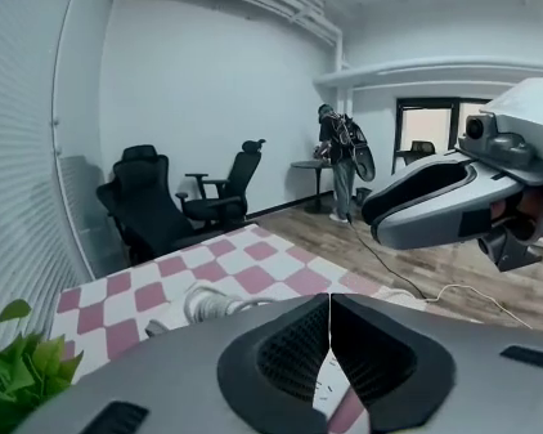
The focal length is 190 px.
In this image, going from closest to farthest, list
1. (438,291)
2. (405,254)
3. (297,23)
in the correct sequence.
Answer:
1. (438,291)
2. (405,254)
3. (297,23)

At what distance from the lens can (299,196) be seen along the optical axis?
10.446ft

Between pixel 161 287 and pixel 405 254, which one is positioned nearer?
pixel 161 287

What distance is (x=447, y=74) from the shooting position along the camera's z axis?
1.32 m

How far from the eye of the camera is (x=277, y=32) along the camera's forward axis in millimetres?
2027

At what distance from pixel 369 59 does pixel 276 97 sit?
155.9 centimetres

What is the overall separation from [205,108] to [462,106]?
3.35 meters

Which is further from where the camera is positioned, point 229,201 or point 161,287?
point 229,201

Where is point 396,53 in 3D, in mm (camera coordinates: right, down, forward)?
(1590, -2293, 1738)

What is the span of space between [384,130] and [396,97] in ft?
1.90

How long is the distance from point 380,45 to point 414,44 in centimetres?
53.3

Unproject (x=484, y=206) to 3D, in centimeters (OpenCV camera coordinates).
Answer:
(12.5, -0.3, 7.1)

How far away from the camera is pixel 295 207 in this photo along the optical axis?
3.12 m

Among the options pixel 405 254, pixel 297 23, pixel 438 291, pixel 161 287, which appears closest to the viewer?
pixel 161 287

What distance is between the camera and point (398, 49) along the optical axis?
1700 mm

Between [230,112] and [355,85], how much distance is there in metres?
2.06

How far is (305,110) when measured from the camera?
2.73m

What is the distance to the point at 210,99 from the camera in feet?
6.49

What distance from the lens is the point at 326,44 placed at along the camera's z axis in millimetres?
2487

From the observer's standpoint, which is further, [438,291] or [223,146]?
[223,146]

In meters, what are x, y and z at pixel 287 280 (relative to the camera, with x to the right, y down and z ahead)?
(0.030, 0.130, 0.396)

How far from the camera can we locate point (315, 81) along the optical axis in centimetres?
261.4

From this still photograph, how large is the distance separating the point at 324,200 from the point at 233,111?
2.12 meters
